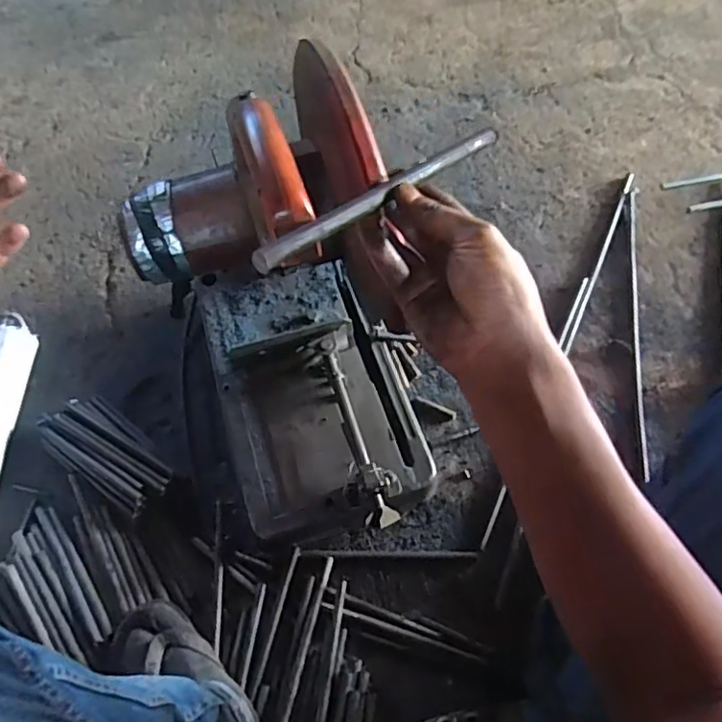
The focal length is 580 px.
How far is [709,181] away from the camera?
1.10 metres

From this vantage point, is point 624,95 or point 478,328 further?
point 624,95

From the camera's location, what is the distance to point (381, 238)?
1.147ft

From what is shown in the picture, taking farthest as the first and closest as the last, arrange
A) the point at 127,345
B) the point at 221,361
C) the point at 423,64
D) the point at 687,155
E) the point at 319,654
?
the point at 423,64, the point at 687,155, the point at 127,345, the point at 221,361, the point at 319,654

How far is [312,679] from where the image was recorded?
27.49 inches

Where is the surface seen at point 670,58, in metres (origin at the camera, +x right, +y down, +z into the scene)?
(0.690, -0.673, 1.287)

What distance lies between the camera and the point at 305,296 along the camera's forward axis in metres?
0.90

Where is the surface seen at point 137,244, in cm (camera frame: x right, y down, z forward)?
(-22.7, -11.9, 58.6)

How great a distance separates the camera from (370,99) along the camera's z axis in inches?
48.27

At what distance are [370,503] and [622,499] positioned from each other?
0.43 m

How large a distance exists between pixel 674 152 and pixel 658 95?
0.17 meters

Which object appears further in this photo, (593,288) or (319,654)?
(593,288)

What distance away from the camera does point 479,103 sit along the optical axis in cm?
121.3

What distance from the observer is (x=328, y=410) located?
2.664ft

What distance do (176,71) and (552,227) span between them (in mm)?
885

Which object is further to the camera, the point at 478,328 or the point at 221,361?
the point at 221,361

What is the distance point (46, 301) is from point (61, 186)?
262mm

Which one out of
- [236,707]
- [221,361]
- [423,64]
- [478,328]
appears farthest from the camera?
[423,64]

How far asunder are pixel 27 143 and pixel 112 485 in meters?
0.79

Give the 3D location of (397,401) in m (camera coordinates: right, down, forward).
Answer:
(0.052, 0.057, 0.822)

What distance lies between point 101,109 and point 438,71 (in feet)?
2.39

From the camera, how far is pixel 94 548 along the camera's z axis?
77.5 centimetres

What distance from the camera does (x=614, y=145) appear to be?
3.762 feet
